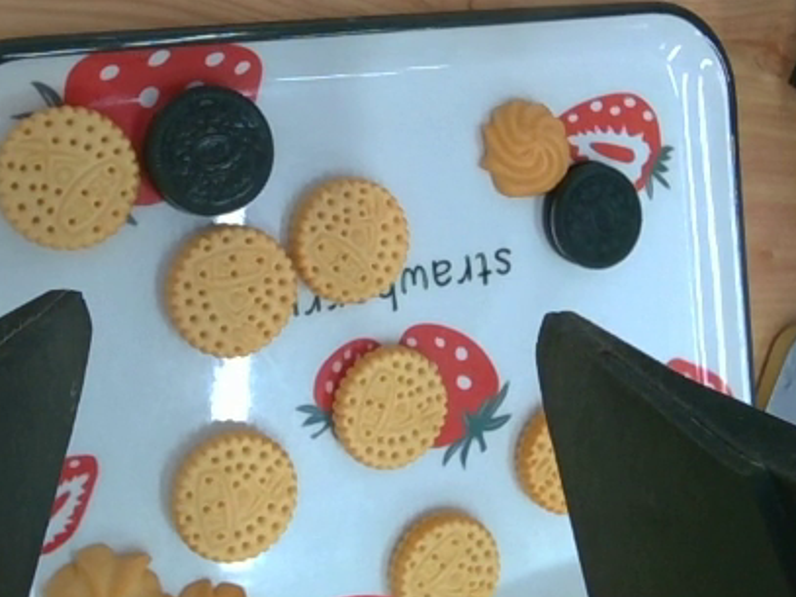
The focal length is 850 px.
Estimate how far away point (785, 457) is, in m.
0.08
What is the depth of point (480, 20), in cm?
34.0
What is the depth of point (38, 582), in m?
0.29
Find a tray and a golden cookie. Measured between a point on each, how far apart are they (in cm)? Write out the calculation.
Tray: pixel (380, 91), depth ≈ 33.4 cm
Golden cookie: pixel (63, 175), depth ≈ 28.0 cm
Offset in the image plane ≈ 11.5 cm
Depth offset = 33.4 − 28.0 = 5.4 cm
Distance = √(offset in the image plane² + depth offset²) = √(11.5² + 5.4²) = 12.7 cm
